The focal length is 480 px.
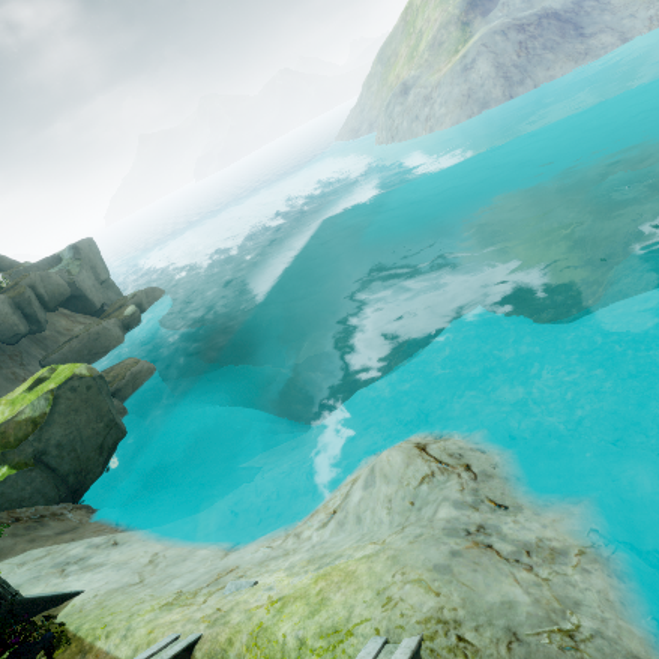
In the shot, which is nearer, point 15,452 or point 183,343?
point 15,452

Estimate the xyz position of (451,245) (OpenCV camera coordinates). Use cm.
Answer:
(753, -522, 2985)

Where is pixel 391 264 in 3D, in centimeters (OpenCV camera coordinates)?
(420, -443, 3288)

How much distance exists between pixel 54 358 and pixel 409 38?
177 feet

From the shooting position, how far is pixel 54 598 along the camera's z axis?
23.8ft

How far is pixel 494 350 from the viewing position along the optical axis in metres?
10.5

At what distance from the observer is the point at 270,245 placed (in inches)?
2596

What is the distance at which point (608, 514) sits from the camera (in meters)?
6.19

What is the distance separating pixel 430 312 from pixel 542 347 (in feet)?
63.3

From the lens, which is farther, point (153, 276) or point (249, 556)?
point (153, 276)

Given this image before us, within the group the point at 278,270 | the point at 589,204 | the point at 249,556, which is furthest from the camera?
the point at 278,270

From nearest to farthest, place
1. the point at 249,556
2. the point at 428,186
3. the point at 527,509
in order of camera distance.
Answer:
the point at 527,509, the point at 249,556, the point at 428,186

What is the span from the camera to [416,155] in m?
38.0

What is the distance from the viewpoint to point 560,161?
2823 centimetres

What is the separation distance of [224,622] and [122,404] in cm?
1226

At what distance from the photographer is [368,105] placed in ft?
210

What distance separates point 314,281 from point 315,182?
1093 inches

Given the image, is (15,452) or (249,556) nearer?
(249,556)

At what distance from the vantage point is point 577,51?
3282cm

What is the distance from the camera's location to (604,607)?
5.00 meters

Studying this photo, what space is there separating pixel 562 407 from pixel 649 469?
69.8 inches

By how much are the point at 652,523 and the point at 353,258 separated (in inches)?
1255

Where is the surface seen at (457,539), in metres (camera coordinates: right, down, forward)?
(1.48, 2.44, 5.60)
